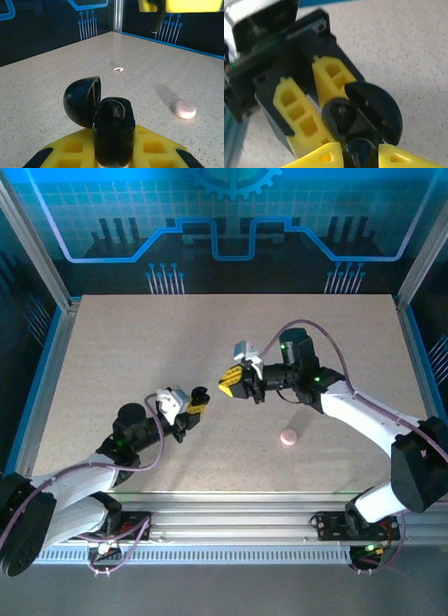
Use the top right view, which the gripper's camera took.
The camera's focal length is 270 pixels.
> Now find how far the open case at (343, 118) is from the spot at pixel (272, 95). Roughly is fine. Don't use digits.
Forty-eight millimetres
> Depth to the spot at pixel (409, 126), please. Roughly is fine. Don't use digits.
Three hundred sixty-three millimetres
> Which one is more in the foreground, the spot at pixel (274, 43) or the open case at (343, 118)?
The open case at (343, 118)
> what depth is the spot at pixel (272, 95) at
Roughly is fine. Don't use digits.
One hundred seventy-seven millimetres
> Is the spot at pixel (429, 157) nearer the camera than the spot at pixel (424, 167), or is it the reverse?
The spot at pixel (424, 167)
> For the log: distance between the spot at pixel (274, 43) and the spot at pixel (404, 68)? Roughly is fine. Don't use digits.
Two hundred eighty-eight millimetres
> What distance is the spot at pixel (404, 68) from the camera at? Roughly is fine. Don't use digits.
Four hundred thirty-six millimetres
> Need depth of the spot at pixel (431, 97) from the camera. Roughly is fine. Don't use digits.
Three hundred eighty-seven millimetres
